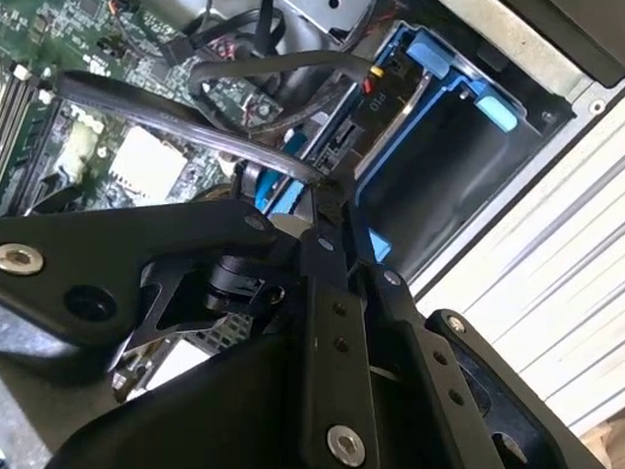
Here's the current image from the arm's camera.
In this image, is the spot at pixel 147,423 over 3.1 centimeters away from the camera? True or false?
True
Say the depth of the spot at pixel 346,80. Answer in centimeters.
Maybe 20.4 centimeters.
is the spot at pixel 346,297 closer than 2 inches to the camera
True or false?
False
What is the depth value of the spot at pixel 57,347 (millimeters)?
64 millimeters, roughly.
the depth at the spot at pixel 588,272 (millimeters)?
The spot at pixel 588,272 sits about 358 millimeters away.
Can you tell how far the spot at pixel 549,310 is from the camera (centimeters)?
Estimated at 37.6 centimeters.
